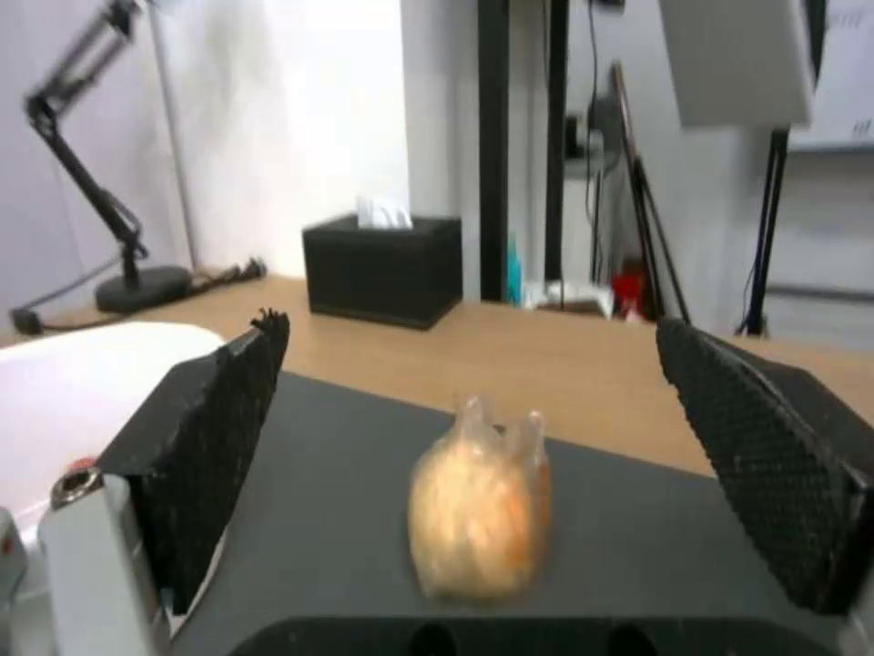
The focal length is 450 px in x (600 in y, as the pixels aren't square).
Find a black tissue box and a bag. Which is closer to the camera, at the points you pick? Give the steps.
Black tissue box: pixel (387, 276), depth: about 59.7 cm
Bag: pixel (481, 490), depth: about 24.3 cm
Compare the depths: 24.3 < 59.7
Closer to the camera: bag
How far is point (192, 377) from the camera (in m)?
0.092
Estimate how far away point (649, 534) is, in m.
0.287
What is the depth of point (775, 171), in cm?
151.6
